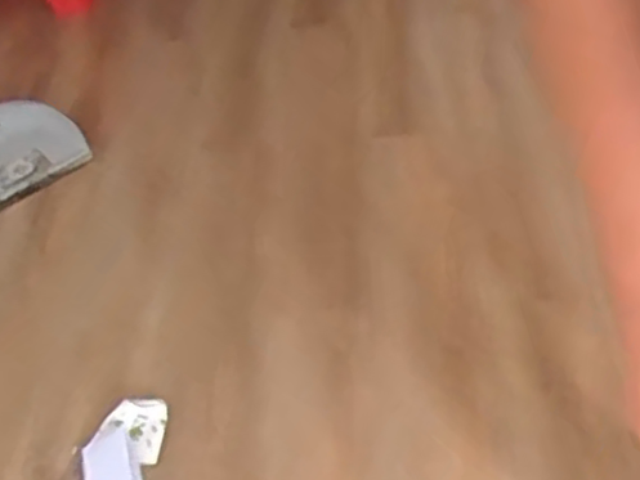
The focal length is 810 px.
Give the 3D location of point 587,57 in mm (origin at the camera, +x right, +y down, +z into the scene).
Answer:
(127, -87, 384)

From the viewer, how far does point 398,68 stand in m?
1.772

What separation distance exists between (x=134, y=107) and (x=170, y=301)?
56.4 centimetres

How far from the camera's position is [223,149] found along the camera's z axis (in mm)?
1638

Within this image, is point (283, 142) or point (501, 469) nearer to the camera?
point (501, 469)

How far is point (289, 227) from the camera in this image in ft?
4.777

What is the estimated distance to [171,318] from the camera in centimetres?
130.5

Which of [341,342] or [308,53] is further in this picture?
[308,53]

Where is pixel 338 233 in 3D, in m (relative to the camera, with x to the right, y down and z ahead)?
(0.032, -0.012, 1.437)

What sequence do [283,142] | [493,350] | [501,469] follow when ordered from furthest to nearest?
1. [283,142]
2. [493,350]
3. [501,469]

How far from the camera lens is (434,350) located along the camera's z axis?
121.7cm

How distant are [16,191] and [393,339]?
0.800m

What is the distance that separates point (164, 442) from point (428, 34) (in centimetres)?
114.5

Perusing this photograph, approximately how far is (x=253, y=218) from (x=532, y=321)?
1.752 ft

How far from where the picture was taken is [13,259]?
55.79 inches

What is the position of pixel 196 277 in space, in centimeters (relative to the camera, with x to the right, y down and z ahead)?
(-21.0, 6.3, 137.3)

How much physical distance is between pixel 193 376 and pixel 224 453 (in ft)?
0.469

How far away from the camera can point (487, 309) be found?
4.093 feet

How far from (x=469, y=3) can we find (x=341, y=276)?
2.792 feet

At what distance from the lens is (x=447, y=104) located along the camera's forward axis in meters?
1.639

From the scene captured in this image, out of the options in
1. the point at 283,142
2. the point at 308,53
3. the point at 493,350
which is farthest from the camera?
the point at 308,53

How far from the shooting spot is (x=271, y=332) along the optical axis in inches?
50.65
